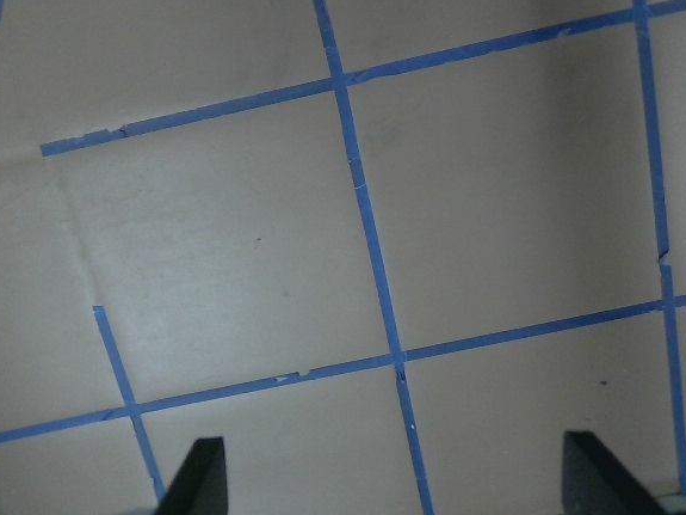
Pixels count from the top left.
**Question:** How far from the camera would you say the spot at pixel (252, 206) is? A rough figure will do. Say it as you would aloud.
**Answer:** Four hundred sixty millimetres

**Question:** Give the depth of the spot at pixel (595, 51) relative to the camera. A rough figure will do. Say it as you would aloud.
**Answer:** Four hundred twenty-one millimetres

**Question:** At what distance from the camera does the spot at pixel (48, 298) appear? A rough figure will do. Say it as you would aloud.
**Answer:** Four hundred eighty-five millimetres

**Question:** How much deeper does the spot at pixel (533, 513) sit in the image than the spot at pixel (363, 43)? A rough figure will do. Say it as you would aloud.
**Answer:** One hundred five millimetres

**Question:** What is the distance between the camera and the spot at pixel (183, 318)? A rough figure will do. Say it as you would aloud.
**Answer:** Four hundred eighty-seven millimetres

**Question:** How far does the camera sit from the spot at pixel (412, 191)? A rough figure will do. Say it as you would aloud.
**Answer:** Four hundred fifty-three millimetres

